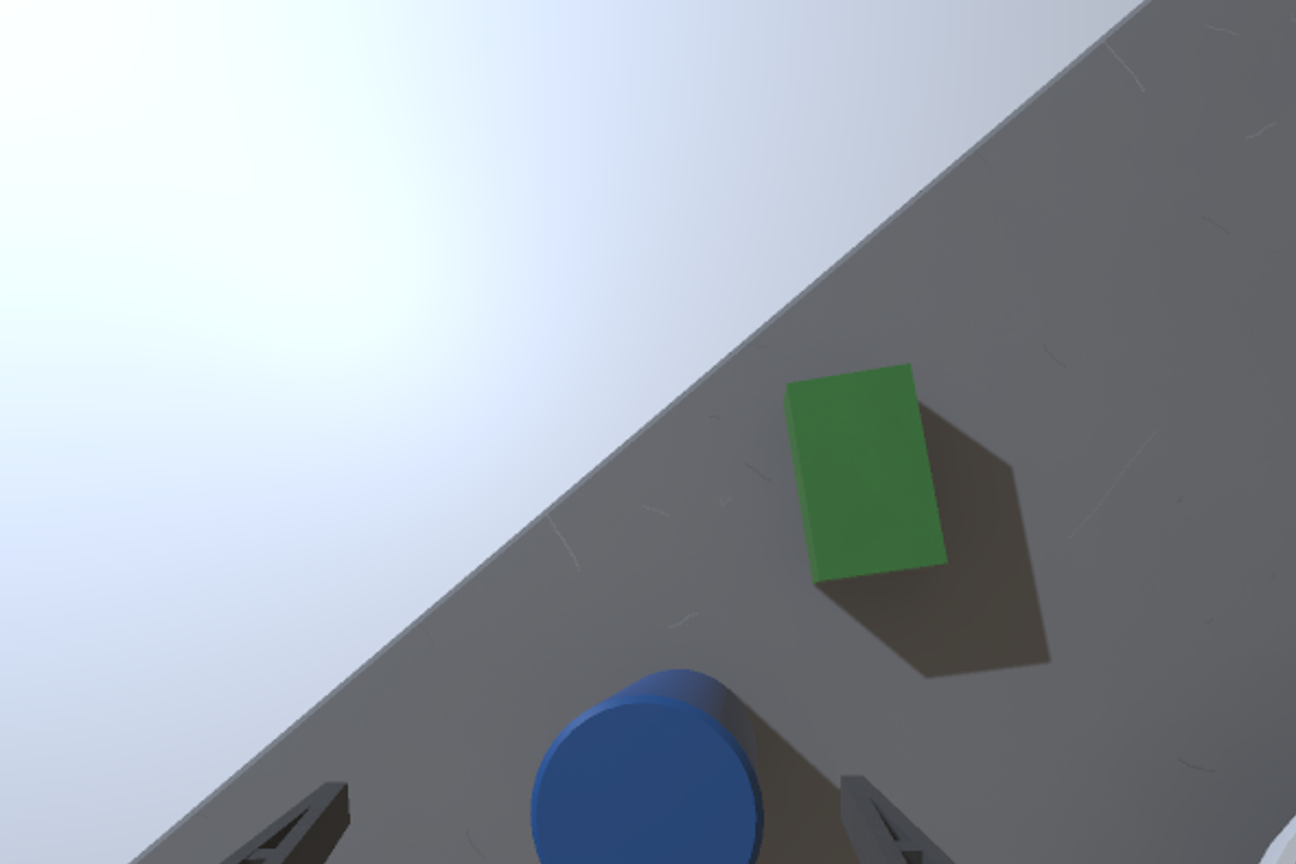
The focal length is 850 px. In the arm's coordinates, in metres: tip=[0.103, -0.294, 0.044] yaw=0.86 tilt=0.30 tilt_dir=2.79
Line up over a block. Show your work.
Block: pixel (863, 475)
Going straight down, the gripper lands at: (595, 797)
Gap right in the image ≈ 0.057 m
Gap up in the image ≈ 0.065 m
Image right, in the arm's axes = (cos(yaw), sin(yaw)) = (cos(0.86), sin(0.86)) = (0.652, 0.758)
Image up, in the arm's axes = (-sin(yaw), cos(yaw)) = (-0.758, 0.652)
Move = gap right × image right + gap up × image up = 0.057 × (0.652, 0.758) + 0.065 × (-0.758, 0.652) = (-0.012, 0.086) m
Target = tip + move = (0.103, -0.294) + (-0.012, 0.086) = (0.091, -0.208) m
Distance to move = √((-0.012)² + 0.086²) = 0.087 m
Already lined up (within 0.02 m)? 0.087 ≥ 0.02, so no
